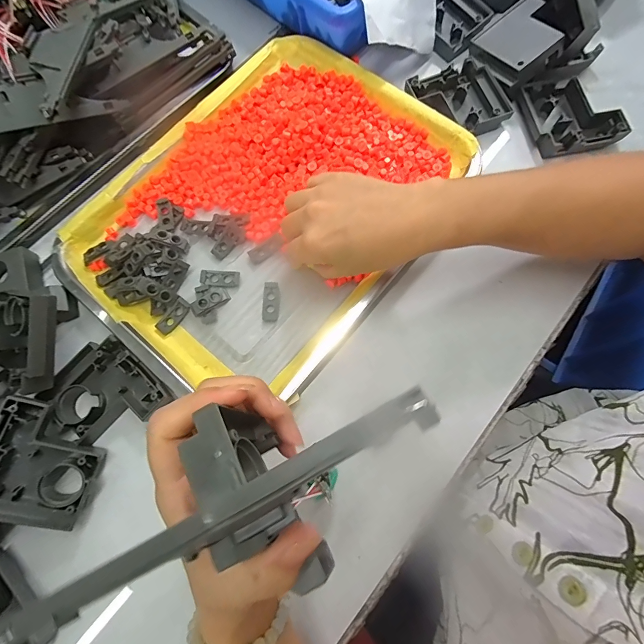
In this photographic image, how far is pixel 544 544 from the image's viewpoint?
21.2cm

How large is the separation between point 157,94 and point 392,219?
0.973 ft

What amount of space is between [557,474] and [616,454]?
0.037 metres

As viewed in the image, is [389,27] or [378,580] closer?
[378,580]

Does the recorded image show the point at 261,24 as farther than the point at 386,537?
Yes

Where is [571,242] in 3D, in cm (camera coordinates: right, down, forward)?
(19.8, -6.3, 28.3)

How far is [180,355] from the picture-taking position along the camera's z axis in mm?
308

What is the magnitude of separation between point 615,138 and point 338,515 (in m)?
0.428

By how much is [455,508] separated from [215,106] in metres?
0.432

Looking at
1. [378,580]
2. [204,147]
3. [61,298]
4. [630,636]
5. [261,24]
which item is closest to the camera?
[630,636]

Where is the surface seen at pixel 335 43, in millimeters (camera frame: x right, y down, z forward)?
(14, -290, 371)

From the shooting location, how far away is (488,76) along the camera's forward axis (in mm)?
362

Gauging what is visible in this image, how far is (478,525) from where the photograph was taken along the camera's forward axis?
0.814ft

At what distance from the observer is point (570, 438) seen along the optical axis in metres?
0.254

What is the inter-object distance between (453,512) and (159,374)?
25.5 cm

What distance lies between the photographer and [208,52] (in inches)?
14.55

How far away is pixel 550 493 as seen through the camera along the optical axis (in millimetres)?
228

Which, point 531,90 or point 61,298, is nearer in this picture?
point 61,298

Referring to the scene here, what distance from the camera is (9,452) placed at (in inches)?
10.48

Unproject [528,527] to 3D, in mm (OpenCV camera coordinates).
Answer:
(130, 129, 224)

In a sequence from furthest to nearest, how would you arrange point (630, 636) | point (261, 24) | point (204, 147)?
1. point (261, 24)
2. point (204, 147)
3. point (630, 636)

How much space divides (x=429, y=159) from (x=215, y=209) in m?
0.212

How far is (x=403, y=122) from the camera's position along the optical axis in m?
0.352
